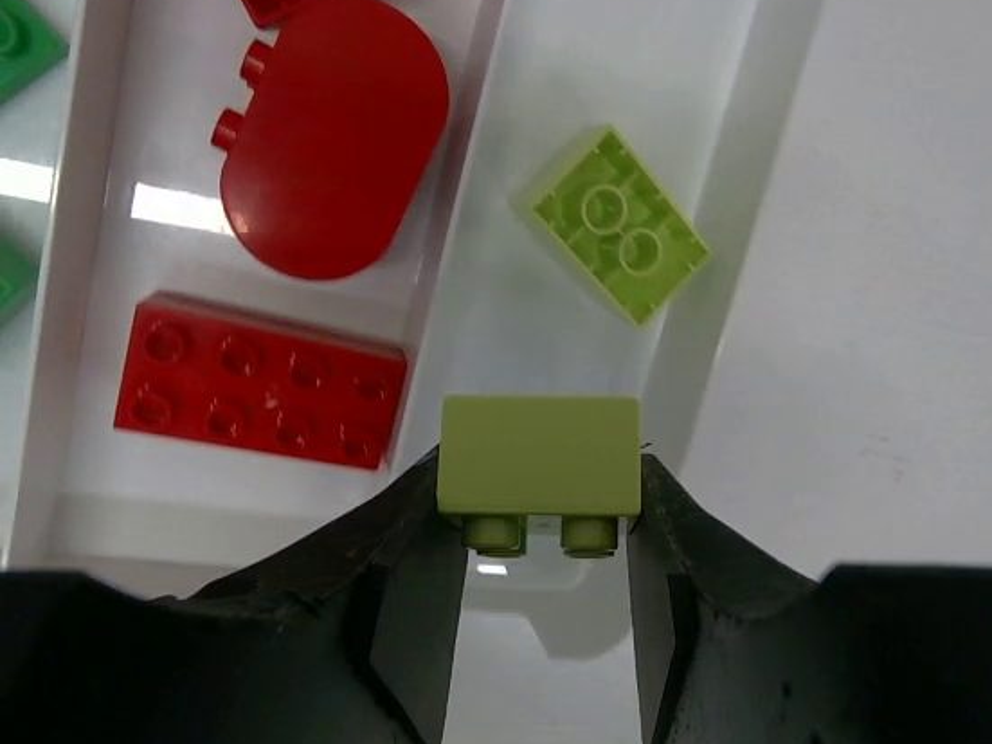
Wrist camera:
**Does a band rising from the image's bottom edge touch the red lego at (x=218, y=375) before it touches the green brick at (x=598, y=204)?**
yes

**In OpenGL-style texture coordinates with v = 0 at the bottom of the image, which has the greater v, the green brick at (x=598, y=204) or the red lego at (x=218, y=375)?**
the green brick

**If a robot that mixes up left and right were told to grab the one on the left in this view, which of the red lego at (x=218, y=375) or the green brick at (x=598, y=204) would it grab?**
the green brick

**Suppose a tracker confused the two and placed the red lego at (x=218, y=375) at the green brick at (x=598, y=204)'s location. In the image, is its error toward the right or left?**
right

